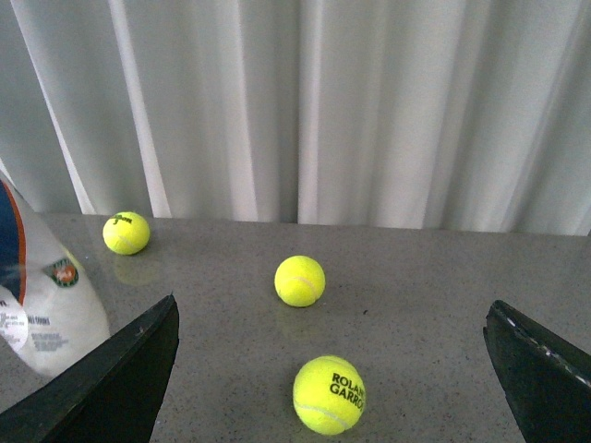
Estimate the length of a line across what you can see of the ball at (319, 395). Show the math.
Actual size ≈ 6.7 cm
Edges: (293, 395), (366, 395)
Size in the image = 366 - 293 = 73 px
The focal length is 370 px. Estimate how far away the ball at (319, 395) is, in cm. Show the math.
Depth = focal length · actual size / size in the image = 370 · 6.7 / 73 = 34.0 cm
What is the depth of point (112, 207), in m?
0.719
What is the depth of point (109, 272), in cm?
55.6
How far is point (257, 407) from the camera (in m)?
0.370
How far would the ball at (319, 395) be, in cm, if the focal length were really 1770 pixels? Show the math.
Depth = focal length · actual size / size in the image = 1770 · 6.7 / 73 = 162.5 cm
